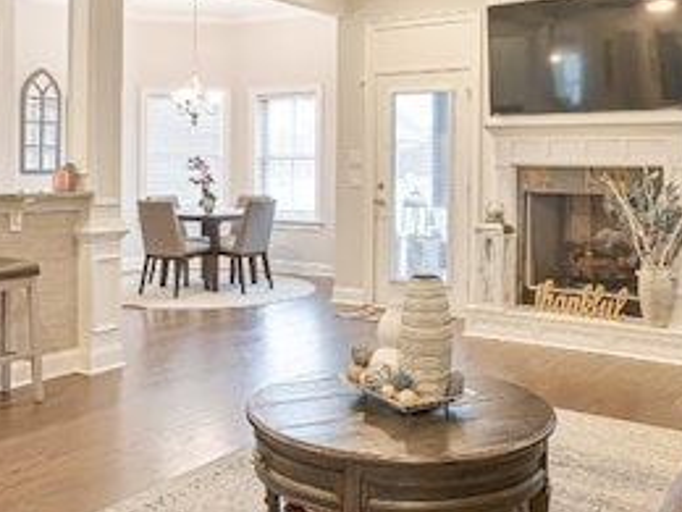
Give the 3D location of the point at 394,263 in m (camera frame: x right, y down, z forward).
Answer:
(0.46, 0.05, 7.16)

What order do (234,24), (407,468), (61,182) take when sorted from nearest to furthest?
(407,468) < (61,182) < (234,24)

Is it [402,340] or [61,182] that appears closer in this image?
[402,340]

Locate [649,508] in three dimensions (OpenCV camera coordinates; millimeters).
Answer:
(1106, 891, 3104)

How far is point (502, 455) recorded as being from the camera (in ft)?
7.70

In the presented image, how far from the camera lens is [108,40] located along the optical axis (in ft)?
15.9

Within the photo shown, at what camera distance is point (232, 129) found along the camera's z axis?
32.1 ft

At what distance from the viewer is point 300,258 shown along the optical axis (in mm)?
9528

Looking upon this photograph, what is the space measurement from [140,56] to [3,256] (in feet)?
17.2

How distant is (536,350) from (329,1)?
3348mm

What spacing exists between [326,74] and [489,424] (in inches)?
279

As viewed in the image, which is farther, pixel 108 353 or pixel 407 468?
pixel 108 353

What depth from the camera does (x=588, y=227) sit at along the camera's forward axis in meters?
6.13

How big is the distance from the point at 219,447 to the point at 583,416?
1.78 metres

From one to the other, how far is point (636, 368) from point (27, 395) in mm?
3560

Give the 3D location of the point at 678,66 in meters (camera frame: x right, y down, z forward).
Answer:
(2.17, -1.23, 5.27)

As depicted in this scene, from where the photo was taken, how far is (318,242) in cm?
940

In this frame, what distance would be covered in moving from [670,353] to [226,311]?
11.3 feet

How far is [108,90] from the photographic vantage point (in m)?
4.91

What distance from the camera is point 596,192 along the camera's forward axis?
234 inches

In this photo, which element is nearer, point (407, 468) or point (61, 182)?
point (407, 468)

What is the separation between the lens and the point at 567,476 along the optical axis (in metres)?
3.39

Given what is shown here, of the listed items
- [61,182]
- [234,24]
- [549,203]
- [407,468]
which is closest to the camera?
[407,468]
